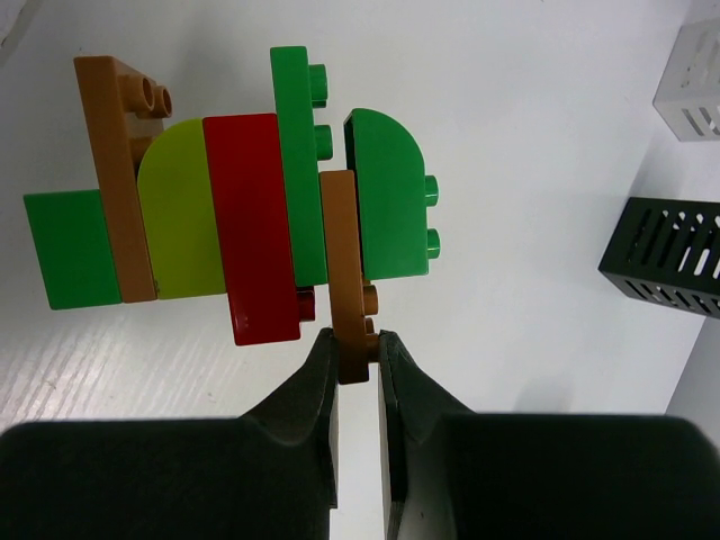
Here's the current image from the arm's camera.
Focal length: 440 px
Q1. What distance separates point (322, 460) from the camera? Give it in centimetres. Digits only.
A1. 7.5

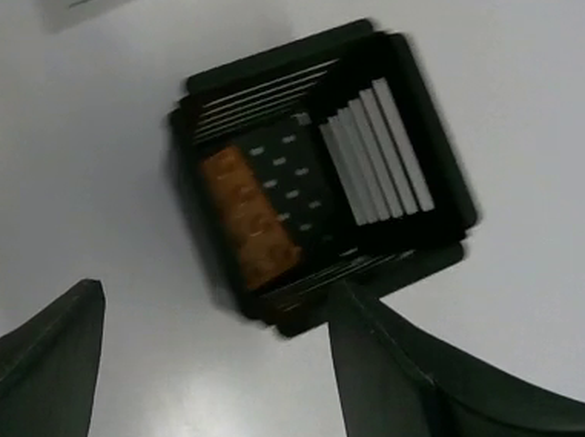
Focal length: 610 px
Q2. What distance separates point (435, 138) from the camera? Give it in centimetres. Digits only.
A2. 20.3

